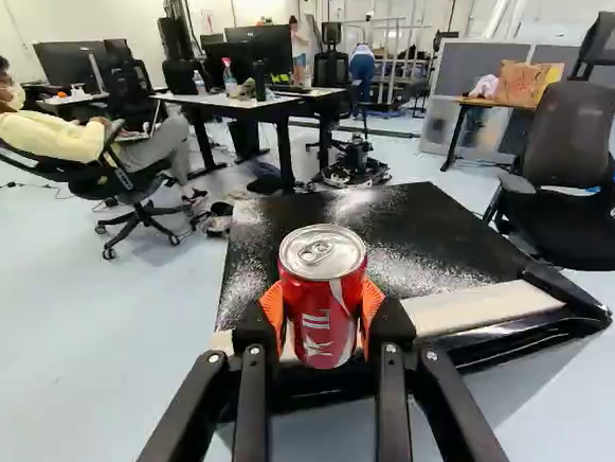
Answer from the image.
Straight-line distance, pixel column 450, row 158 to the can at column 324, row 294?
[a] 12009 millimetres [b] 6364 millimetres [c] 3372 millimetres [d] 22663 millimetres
c
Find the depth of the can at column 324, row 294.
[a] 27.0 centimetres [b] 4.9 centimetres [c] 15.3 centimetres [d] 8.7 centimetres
c
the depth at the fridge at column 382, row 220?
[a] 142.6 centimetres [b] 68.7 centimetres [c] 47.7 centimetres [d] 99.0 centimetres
c
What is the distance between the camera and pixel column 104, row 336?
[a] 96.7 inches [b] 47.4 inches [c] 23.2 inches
b
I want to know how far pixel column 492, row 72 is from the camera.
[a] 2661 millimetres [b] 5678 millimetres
a
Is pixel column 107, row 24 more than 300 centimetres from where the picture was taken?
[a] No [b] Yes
b
